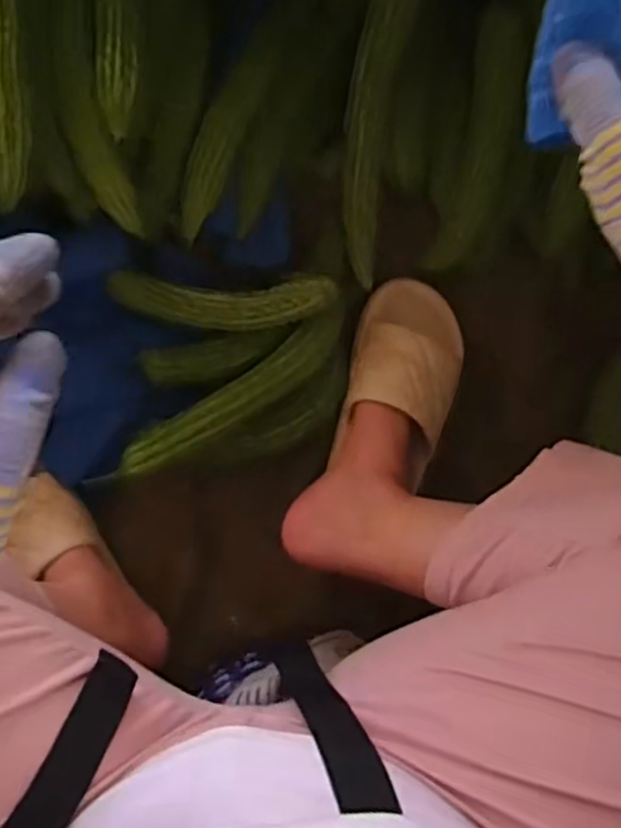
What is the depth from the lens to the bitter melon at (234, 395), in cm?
66.3
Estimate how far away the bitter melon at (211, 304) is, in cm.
66.5
